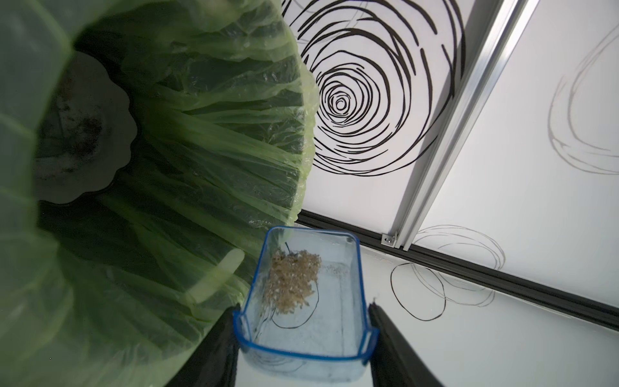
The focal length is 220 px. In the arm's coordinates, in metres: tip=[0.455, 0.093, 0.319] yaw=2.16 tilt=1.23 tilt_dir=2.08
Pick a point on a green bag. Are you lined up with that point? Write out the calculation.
Green bag: at (187, 161)
Spot straight below the gripper: (261, 299)
Gap right in the picture ≈ 0.113 m, after correcting for the viewing angle (in raw pixels, the point is left of the landing spot)
Gap up in the picture ≈ -0.003 m
Picture right, in the arm's axes = (cos(yaw), sin(yaw)) = (cos(2.16), sin(2.16)) = (-0.556, 0.831)
Picture up, in the arm's axes = (-sin(yaw), cos(yaw)) = (-0.831, -0.556)
Move = gap right · picture right + gap up · picture up = 0.113 · (-0.556, 0.831) + (-0.003) · (-0.831, -0.556) = (-0.060, 0.096) m
Goal = tip + move = (0.455, 0.093) + (-0.060, 0.096) = (0.395, 0.189) m
Distance to move = √((-0.060)² + 0.096²) = 0.113 m
Lined up (within 0.02 m)? 0.113 ≥ 0.02, so no
